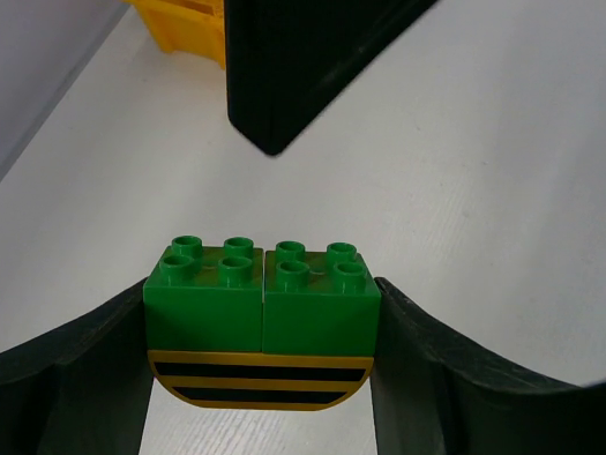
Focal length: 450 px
the surface at (66, 225) distance from the surface at (563, 121): 50 cm
closer one (the surface at (563, 121), the surface at (471, 411)): The surface at (471, 411)
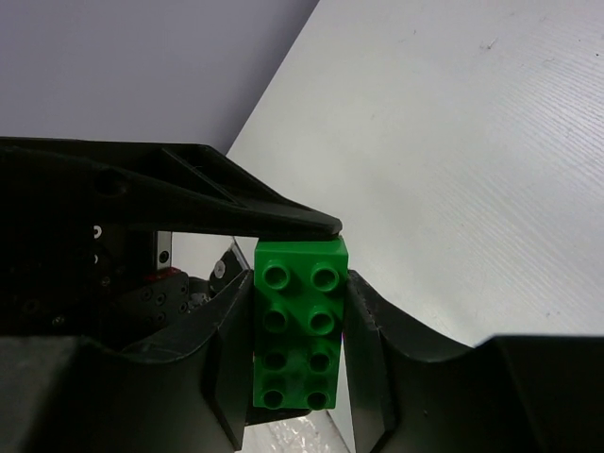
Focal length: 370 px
the surface at (254, 277) distance from the surface at (24, 373): 10 cm
closer one (the surface at (146, 191), the surface at (400, 184)): The surface at (146, 191)
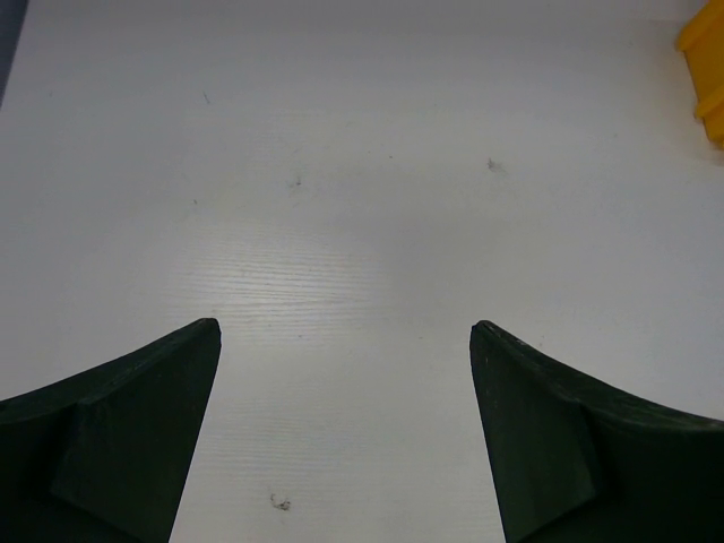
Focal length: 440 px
the surface at (258, 428) distance from the surface at (502, 234): 28 cm
closer one (the surface at (570, 65), the surface at (502, 234)): The surface at (502, 234)
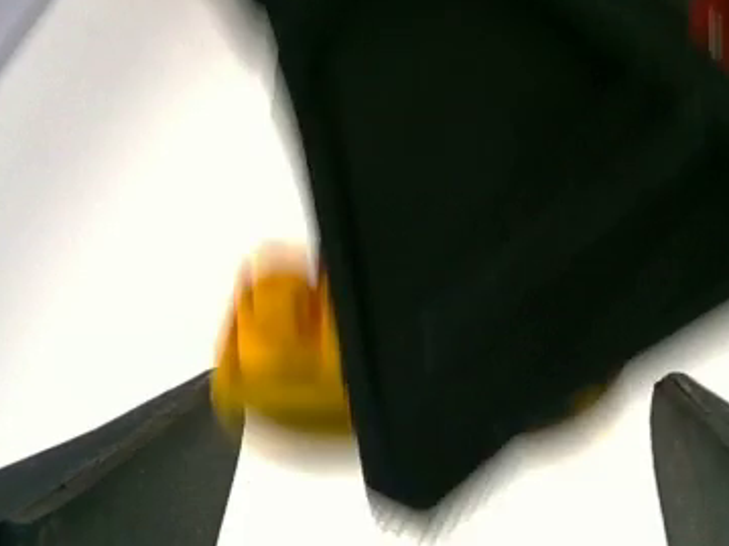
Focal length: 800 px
the surface at (41, 70) distance from the surface at (61, 411): 23 cm
closer one (the surface at (41, 70), the surface at (332, 35)): The surface at (332, 35)
